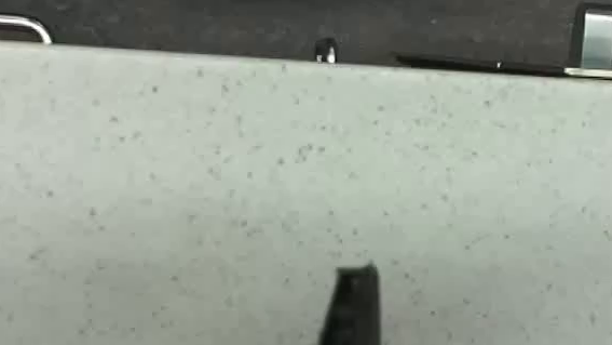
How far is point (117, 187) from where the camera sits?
28.4 cm

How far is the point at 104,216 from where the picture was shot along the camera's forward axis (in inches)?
11.23

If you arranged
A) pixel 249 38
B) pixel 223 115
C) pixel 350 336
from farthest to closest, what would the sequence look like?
pixel 249 38
pixel 223 115
pixel 350 336

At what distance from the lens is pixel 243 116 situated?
282 millimetres

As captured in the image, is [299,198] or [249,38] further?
[249,38]

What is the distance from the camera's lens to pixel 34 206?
11.16 inches

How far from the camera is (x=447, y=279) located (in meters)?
0.294

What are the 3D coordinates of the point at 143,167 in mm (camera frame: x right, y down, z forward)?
(-54, -2, 283)

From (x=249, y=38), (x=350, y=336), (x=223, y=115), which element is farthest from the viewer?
(x=249, y=38)

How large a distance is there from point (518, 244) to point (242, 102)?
11.5cm

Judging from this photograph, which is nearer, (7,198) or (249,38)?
(7,198)

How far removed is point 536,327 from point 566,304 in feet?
0.048

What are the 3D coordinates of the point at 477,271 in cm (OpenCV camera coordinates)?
(6.5, 3.8, 29.4)

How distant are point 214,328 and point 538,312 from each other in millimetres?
122

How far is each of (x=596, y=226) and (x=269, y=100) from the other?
0.435 feet

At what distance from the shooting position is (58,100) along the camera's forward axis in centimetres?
27.9

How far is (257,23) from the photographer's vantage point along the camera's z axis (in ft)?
3.981

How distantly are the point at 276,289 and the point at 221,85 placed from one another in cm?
7.5

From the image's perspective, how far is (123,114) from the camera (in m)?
0.281

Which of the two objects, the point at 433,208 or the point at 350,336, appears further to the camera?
the point at 433,208

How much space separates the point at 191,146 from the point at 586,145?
0.473ft

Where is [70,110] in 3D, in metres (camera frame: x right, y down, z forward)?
(-0.076, -0.020, 0.280)

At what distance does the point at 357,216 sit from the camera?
0.289 metres
